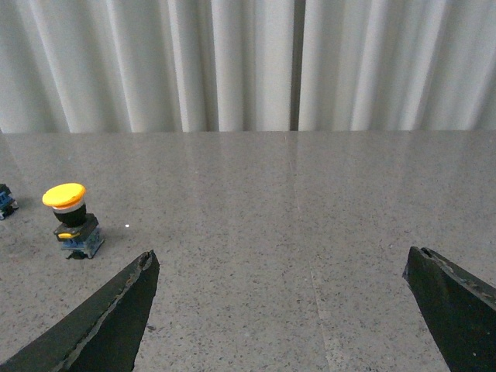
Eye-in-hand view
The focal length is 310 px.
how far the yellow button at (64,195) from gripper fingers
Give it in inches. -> My estimate: 10.9in.
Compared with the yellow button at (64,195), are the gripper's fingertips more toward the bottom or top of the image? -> The gripper's fingertips are nearer the bottom of the image than the yellow button at (64,195).
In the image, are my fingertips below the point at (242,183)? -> Yes.
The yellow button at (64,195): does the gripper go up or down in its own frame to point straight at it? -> It's down.
